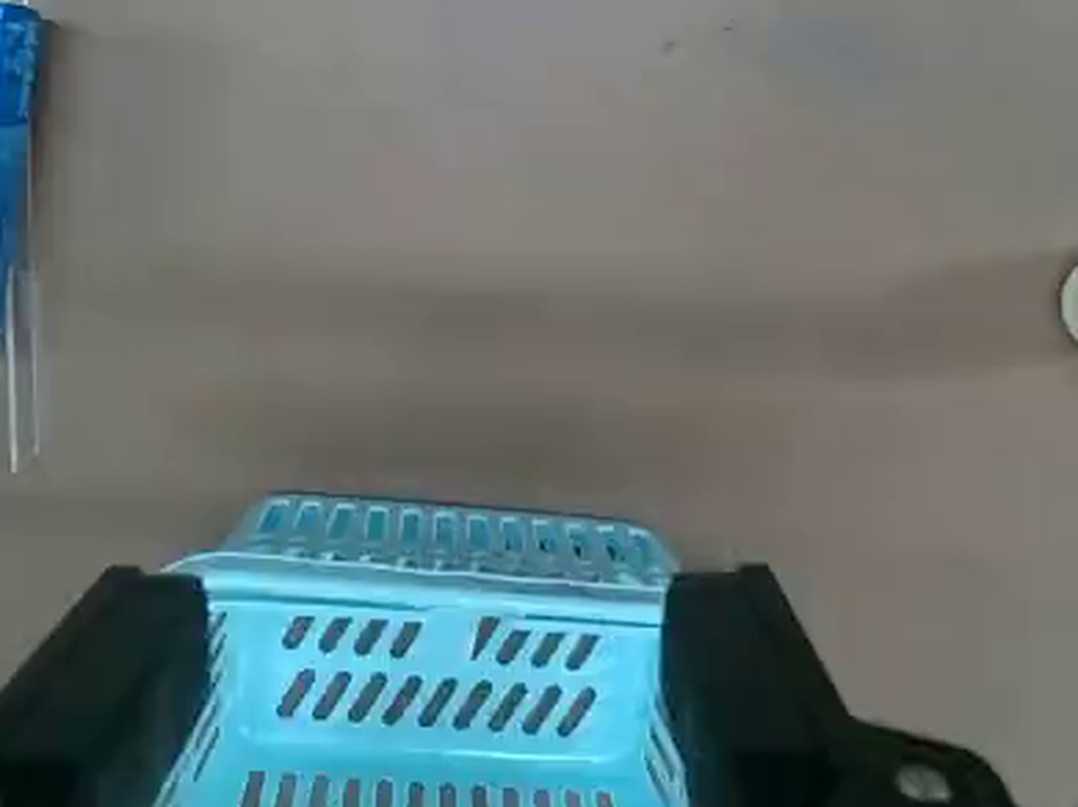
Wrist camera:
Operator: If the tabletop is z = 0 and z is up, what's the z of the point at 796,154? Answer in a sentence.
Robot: It's 0 mm up.
